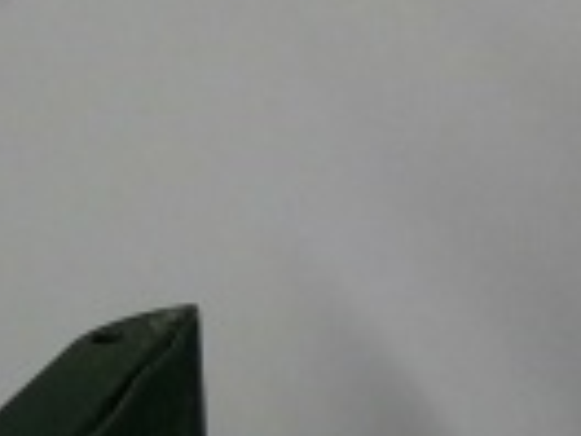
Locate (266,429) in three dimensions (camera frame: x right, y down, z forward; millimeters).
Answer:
(-3, 32, 145)

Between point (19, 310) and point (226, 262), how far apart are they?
0.036 metres

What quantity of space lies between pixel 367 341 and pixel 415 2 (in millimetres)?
69

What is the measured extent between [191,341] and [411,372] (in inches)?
2.29

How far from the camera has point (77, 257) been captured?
0.172 m

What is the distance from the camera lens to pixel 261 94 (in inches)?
7.08

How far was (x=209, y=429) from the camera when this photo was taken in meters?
0.148

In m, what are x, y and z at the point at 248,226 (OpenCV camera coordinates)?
(-0.006, 0.002, 0.165)

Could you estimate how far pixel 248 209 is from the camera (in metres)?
0.167

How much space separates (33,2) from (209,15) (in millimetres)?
39

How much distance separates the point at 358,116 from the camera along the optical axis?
0.171m

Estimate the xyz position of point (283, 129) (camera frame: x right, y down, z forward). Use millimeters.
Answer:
(0, -15, 174)

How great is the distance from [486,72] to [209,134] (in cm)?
5.1

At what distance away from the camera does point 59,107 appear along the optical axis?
191 millimetres

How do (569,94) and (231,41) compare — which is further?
(231,41)

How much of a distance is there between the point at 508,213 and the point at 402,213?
1.8 centimetres

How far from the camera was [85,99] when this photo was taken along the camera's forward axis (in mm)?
191

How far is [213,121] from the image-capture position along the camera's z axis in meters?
0.179

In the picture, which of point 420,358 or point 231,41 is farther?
point 231,41

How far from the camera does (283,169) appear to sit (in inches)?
6.68
